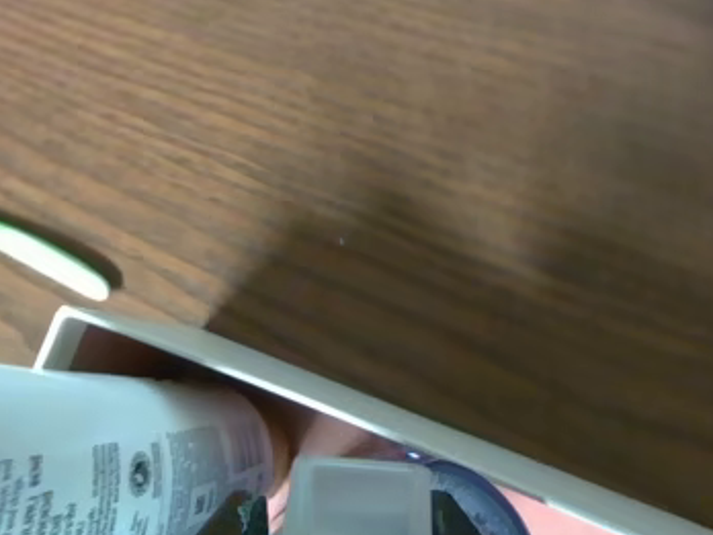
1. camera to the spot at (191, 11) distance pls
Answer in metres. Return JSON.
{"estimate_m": 0.263}
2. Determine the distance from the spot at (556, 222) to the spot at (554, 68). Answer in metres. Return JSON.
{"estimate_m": 0.055}
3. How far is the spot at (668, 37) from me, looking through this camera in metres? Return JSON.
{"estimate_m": 0.235}
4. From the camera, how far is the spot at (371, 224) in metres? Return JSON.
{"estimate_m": 0.240}
